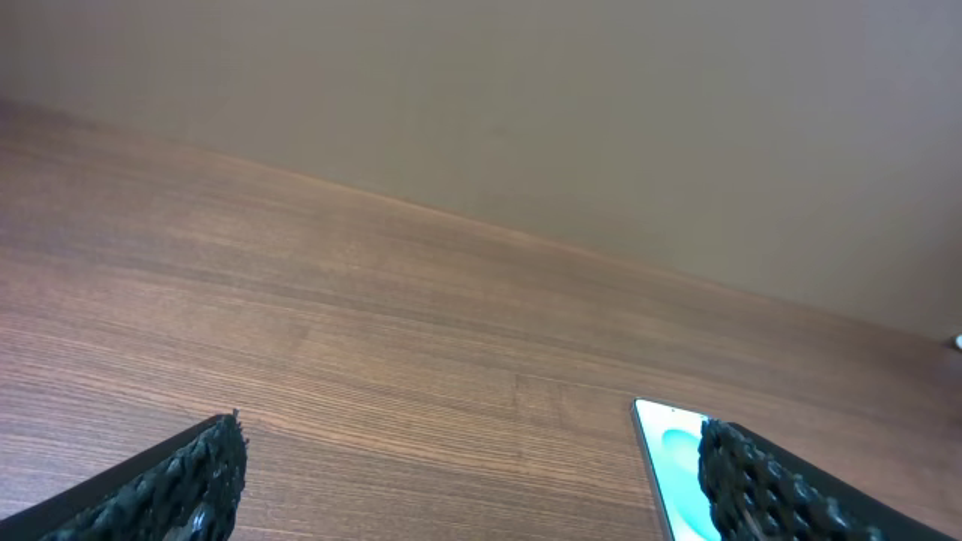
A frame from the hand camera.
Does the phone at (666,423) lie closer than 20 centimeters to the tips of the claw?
Nope.

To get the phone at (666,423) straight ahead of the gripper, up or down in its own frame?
Down.

